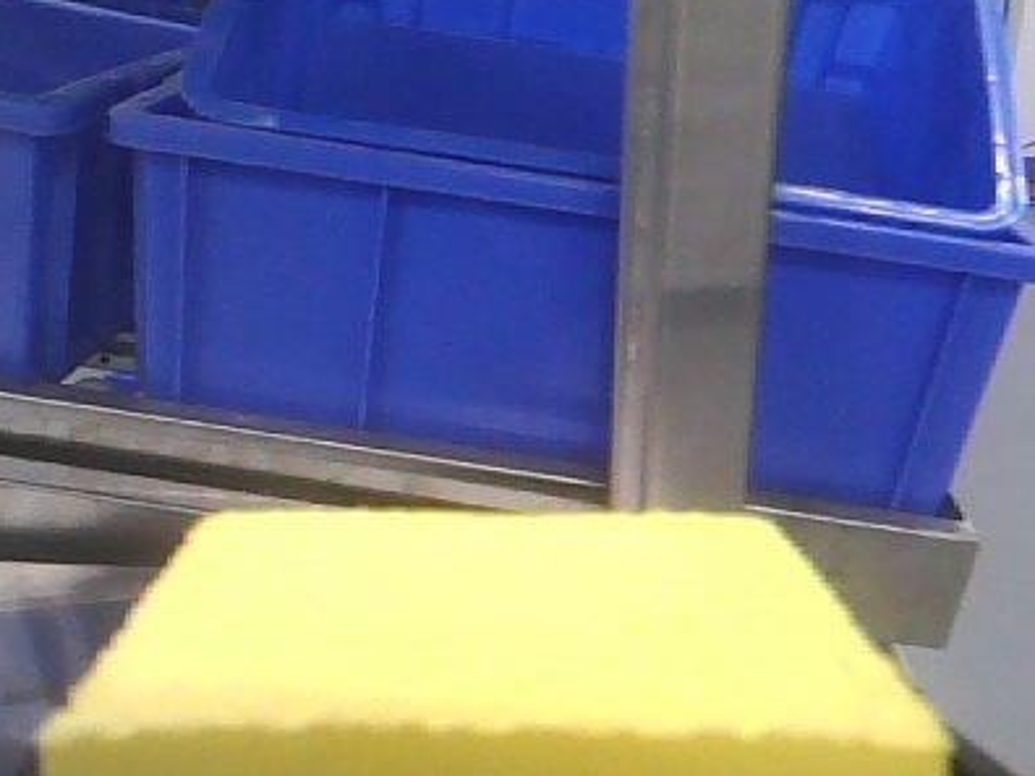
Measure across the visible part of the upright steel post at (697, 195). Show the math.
Real size ~ 6.3 cm
Endpoints: (622, 192), (768, 198)
Apparent size = sqrt((768 - 622)**2 + (198 - 192)**2) = 146 px
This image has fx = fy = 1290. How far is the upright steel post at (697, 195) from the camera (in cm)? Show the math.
Distance = focal length * real size / apparent size = 1290 * 6.3 / 146 = 55.7 cm
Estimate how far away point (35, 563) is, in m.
0.630
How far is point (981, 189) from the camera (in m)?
0.664
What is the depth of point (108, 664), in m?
0.081
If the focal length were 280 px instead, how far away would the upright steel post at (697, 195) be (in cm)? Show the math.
Distance = focal length * real size / apparent size = 280 * 6.3 / 146 = 12.1 cm
